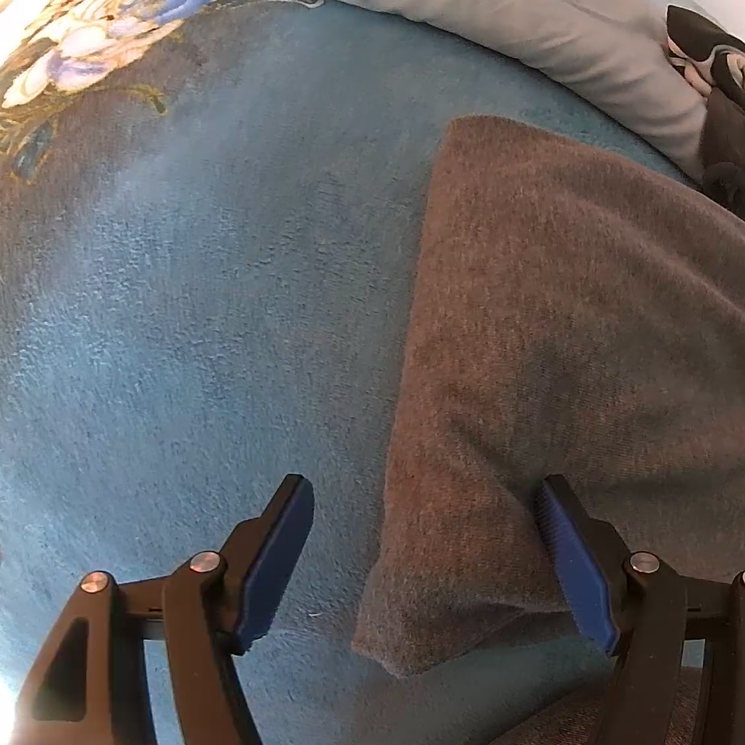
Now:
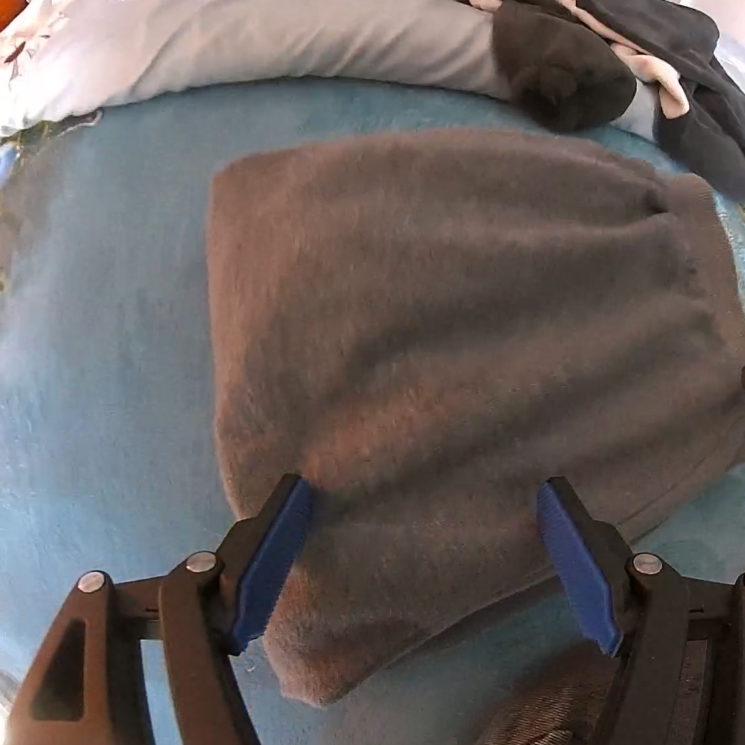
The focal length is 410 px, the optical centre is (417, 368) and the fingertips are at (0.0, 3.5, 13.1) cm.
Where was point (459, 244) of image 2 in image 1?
[677, 286]
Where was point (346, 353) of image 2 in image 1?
[572, 330]
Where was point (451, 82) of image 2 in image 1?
[656, 141]
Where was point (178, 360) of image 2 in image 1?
[366, 266]
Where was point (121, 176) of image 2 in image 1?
[335, 67]
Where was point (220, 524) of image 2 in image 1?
[352, 455]
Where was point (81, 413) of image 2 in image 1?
[223, 269]
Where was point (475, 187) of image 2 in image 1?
[689, 248]
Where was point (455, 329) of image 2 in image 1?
[654, 358]
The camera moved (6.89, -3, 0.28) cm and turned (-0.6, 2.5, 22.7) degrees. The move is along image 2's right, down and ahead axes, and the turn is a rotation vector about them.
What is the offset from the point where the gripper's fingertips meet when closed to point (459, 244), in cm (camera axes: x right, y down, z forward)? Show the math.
Same point in image 1: (677, 286)
Lens distortion: too large to triangulate
Depth ≈ 12.9 cm
Right of the camera = (x - centre x) × depth / focal length = (459 - 417) × 12.9 / 410 = 1.3 cm
Down from the camera = (y - centre y) × depth / focal length = (244 - 368) × 12.9 / 410 = -3.9 cm
From the fingertips = (right, down, depth) - fingertips = (1.3, -3.9, 12.9) - (0.0, 3.5, 13.1) = (1.3, -7.4, -0.2) cm
Would closing now pinch that exact spot? no
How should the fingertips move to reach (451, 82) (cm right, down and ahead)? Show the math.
Same point in image 1: (656, 141)
Lens distortion: too large to triangulate
Depth ≈ 24.0 cm
Right of the camera ≈ 2.5 cm
Down from the camera ≈ -20.4 cm
From the fingertips = (right, down, depth) - fingertips = (2.5, -20.4, 24.0) - (0.0, 3.5, 13.1) = (2.5, -23.9, 10.9) cm
Would closing now pinch that exact spot? no
